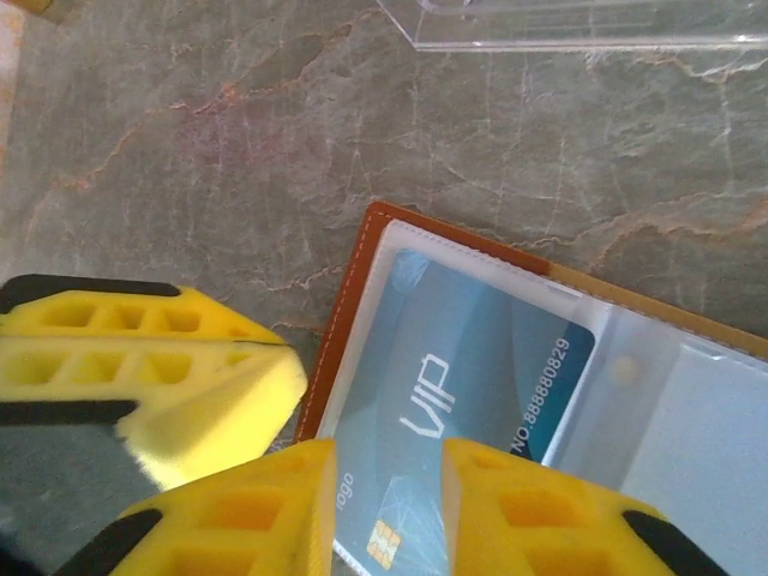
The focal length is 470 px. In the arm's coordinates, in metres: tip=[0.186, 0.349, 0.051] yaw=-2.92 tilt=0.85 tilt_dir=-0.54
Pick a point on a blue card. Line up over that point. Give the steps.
Blue card: pixel (465, 360)
Going straight down, the gripper lands at: (455, 438)
Error right in the picture ≈ 0.003 m
Error up in the picture ≈ 0.019 m
Picture right, in the arm's axes = (cos(yaw), sin(yaw)) = (cos(-2.92), sin(-2.92)) = (-0.976, -0.220)
Picture up, in the arm's axes = (-sin(yaw), cos(yaw)) = (0.220, -0.976)
Move = error right × picture right + error up × picture up = 0.003 × (-0.976, -0.220) + 0.019 × (0.220, -0.976) = (0.001, -0.019) m
Goal = tip + move = (0.186, 0.349) + (0.001, -0.019) = (0.187, 0.330) m
Distance to move = √(0.001² + (-0.019)²) = 0.019 m
Lined up already (within 0.02 m)? 0.019 < 0.02, so yes
